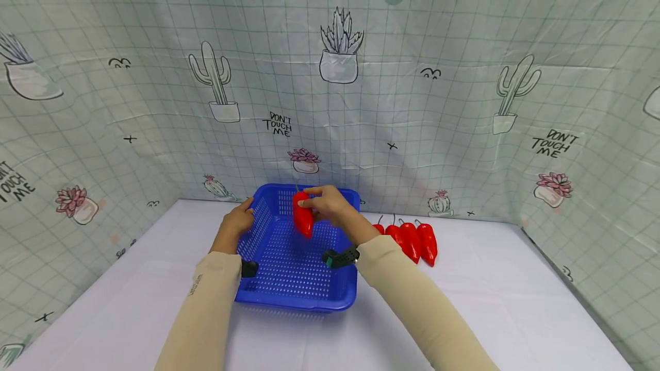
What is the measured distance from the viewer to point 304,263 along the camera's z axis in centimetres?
58.3

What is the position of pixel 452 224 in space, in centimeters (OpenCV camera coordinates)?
(35.0, 11.8, 70.1)

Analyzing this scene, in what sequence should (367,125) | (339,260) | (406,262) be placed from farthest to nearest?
(367,125)
(339,260)
(406,262)

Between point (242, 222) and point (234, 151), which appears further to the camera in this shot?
point (234, 151)

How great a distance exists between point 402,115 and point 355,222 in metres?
0.276

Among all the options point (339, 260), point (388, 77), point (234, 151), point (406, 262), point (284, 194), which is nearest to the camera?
point (406, 262)

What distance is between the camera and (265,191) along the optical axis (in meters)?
0.642

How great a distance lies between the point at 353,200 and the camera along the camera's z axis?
2.072ft

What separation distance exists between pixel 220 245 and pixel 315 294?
0.224 metres

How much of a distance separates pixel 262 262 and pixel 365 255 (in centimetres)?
29.0

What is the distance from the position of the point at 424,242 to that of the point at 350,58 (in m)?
0.476

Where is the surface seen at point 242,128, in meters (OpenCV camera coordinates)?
(-0.187, -0.143, 0.561)

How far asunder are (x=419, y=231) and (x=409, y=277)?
0.323 meters

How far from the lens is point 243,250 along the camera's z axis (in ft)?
1.783

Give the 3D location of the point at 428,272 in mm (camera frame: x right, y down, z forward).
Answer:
(230, 215, 565)

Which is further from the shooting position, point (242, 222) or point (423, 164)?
point (423, 164)

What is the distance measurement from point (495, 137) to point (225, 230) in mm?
597

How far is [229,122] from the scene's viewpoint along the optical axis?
550 millimetres

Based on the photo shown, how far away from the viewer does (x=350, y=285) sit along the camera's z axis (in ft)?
1.375

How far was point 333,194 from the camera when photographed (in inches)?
18.88

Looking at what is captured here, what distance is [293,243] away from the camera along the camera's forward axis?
0.626m

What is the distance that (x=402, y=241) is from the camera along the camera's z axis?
0.610 m
